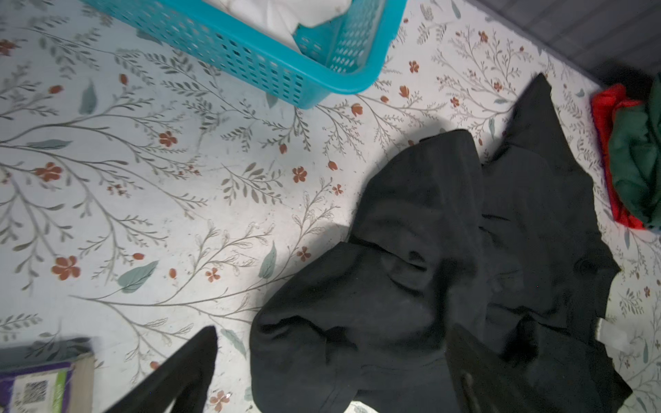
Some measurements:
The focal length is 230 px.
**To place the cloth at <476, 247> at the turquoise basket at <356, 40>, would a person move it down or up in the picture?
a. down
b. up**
b. up

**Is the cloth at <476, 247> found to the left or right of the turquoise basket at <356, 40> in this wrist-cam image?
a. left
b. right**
b. right

